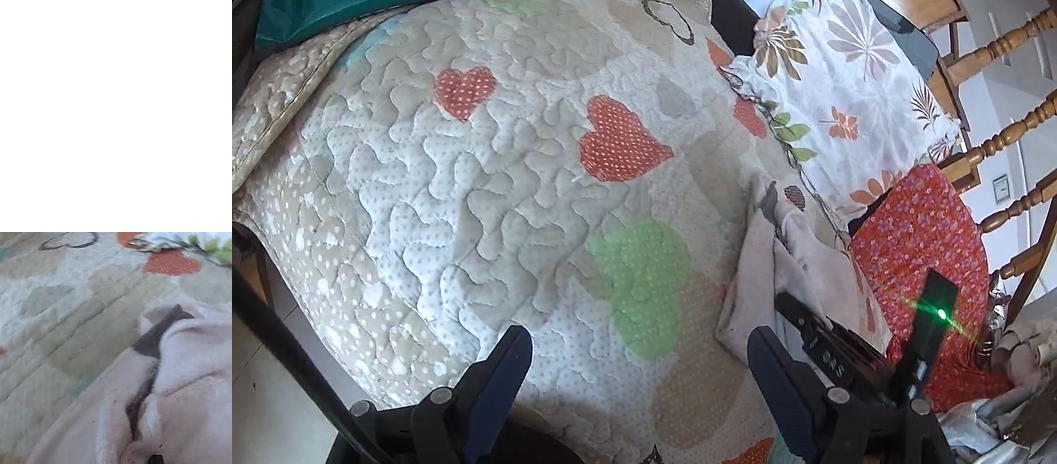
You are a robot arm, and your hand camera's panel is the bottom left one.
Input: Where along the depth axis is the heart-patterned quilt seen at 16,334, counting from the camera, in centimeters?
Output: I'd estimate 24.9 cm.
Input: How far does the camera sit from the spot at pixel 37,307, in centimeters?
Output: The spot at pixel 37,307 sits about 28.4 cm away.
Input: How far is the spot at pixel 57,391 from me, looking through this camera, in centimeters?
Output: 19.6 cm or so.
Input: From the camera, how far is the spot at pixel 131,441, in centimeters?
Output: It's about 11.0 cm away.
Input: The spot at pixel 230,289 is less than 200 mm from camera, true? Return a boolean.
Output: False
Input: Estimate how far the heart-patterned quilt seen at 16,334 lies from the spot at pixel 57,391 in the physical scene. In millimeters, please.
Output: Approximately 97 mm.
